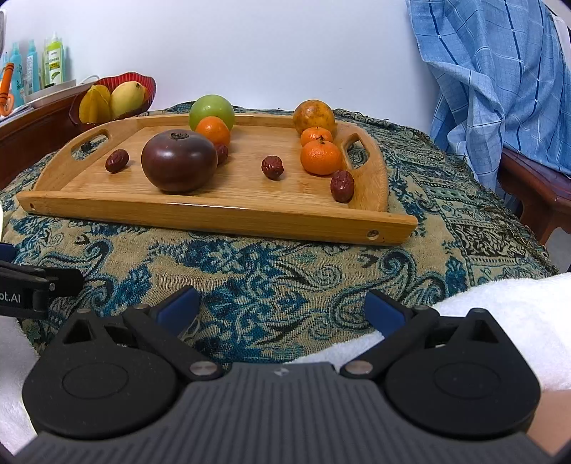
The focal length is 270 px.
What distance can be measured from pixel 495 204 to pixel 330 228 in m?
0.29

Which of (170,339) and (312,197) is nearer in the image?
(170,339)

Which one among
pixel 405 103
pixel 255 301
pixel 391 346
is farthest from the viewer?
pixel 405 103

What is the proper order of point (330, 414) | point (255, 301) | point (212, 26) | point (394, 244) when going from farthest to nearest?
point (212, 26)
point (394, 244)
point (255, 301)
point (330, 414)

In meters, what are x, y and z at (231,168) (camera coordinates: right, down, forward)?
(-0.051, -0.059, 0.257)

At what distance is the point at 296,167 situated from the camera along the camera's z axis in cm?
26.6

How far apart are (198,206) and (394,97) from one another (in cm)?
70.6

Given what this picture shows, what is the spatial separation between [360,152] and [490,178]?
1.292 ft

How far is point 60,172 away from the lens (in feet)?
0.73

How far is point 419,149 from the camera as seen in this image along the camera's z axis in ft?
1.40

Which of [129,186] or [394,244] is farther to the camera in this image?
[129,186]

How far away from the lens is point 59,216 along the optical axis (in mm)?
194

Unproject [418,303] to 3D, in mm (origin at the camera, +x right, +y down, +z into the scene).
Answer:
(86, 48, 150)

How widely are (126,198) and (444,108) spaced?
0.78 m

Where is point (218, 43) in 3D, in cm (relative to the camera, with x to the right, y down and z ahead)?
(-17.4, -50.2, 58.0)

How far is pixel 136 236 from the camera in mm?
185

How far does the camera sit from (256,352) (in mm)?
129

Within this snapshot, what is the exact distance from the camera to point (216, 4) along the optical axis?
1.676ft

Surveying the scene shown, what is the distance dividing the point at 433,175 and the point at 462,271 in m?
0.19

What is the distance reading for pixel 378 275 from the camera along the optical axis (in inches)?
6.72

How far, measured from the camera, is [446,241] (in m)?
0.20

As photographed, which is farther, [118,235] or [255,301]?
[118,235]

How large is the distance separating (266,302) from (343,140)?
23.6 centimetres
